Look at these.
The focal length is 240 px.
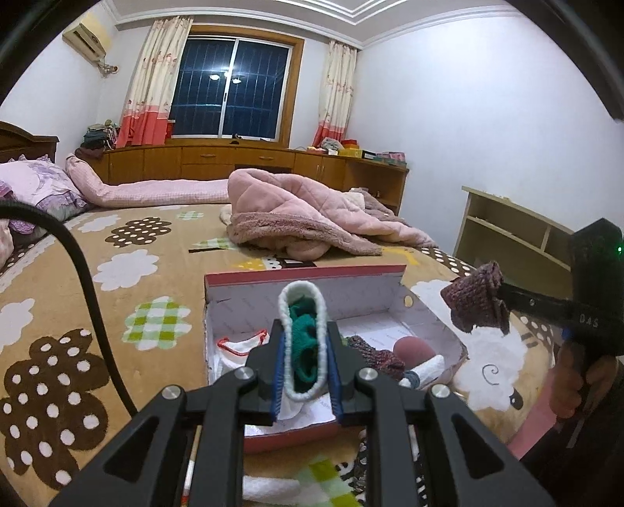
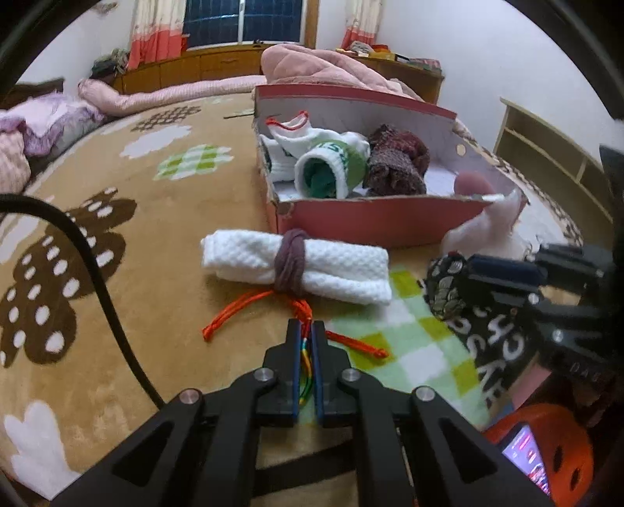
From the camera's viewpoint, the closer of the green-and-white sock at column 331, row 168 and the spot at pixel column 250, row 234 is the spot at pixel column 250, row 234.
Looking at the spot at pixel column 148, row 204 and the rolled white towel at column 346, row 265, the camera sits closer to the rolled white towel at column 346, row 265.
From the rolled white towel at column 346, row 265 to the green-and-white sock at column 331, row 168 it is 3 inches.
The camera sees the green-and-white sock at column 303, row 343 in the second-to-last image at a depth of 4 inches.
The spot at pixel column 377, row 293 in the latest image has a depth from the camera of 5 inches.
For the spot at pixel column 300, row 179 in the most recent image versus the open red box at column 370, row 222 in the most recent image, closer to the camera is the open red box at column 370, row 222 in the most recent image.
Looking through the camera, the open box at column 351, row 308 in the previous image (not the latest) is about 14 inches away.
